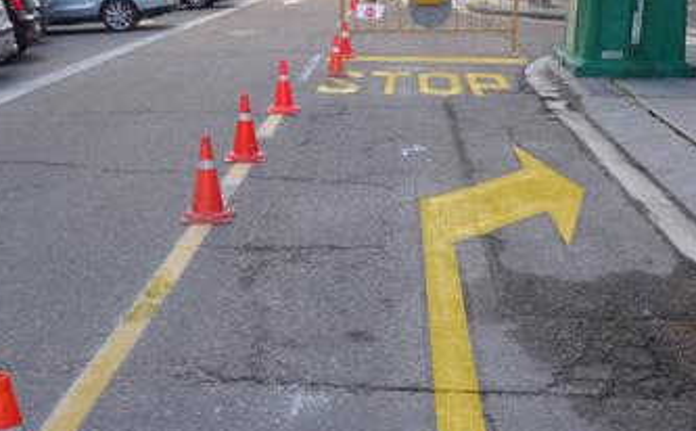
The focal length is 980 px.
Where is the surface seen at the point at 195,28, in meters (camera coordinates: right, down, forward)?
(-3.35, -4.11, 21.53)

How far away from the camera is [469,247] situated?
6308 mm

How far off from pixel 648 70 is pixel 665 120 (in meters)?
2.81

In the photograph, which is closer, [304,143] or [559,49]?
[304,143]

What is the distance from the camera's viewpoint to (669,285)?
562cm

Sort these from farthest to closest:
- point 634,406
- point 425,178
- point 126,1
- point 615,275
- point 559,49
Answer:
point 126,1, point 559,49, point 425,178, point 615,275, point 634,406

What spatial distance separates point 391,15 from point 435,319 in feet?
65.1

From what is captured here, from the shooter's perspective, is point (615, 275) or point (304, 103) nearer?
point (615, 275)

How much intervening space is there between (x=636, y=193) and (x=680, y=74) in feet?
18.2

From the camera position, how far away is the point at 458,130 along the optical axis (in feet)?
32.7

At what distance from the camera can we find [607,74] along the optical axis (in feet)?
41.2

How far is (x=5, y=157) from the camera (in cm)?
885

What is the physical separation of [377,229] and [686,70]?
24.3 ft

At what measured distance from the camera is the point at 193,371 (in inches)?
178

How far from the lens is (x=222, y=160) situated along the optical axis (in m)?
8.63

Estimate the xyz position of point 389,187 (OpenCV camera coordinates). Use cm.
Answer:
(33, -23, 781)

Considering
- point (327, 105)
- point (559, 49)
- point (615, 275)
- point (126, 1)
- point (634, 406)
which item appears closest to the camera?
point (634, 406)

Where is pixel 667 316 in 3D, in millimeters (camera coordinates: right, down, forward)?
(1688, 535, 5166)

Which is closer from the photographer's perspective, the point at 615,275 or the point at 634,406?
the point at 634,406

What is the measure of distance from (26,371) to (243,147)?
4286mm

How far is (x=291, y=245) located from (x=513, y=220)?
1.64 m

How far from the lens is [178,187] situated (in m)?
7.78

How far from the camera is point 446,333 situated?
494 centimetres
